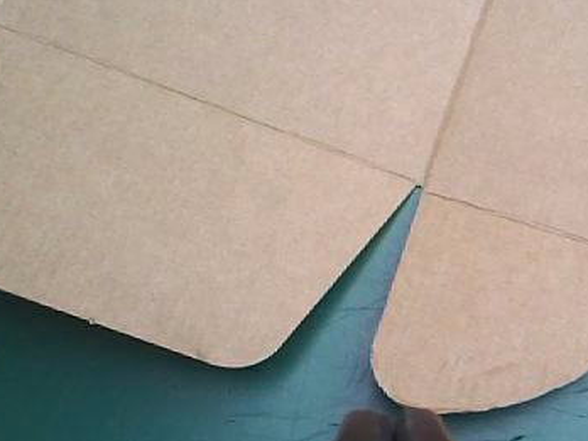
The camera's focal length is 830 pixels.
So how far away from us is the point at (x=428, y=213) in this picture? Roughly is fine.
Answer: 32cm.
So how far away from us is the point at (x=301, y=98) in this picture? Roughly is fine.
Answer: 33cm.
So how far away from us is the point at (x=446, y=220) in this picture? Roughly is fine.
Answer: 31cm.
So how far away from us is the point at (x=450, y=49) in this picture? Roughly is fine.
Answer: 34cm.
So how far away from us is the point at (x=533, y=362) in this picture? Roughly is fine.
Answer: 29cm.
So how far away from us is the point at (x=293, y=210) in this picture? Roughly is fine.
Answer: 32cm.
